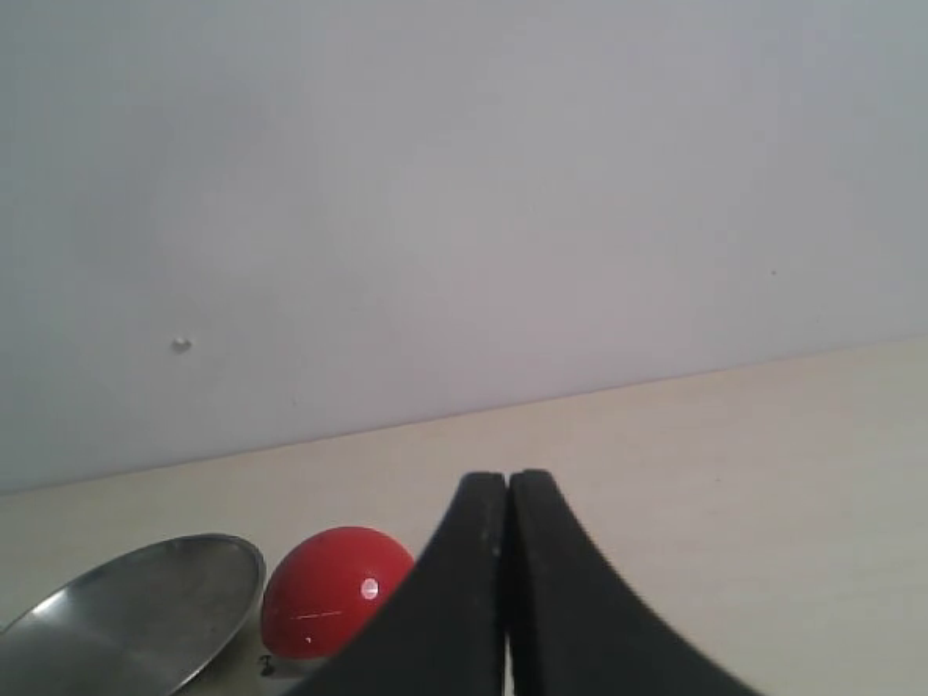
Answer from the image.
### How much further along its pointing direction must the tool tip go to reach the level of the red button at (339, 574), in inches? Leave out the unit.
9.5

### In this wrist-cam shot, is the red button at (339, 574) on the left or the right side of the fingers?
left

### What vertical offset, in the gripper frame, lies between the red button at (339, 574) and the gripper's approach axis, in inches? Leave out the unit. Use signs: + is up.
-7.9

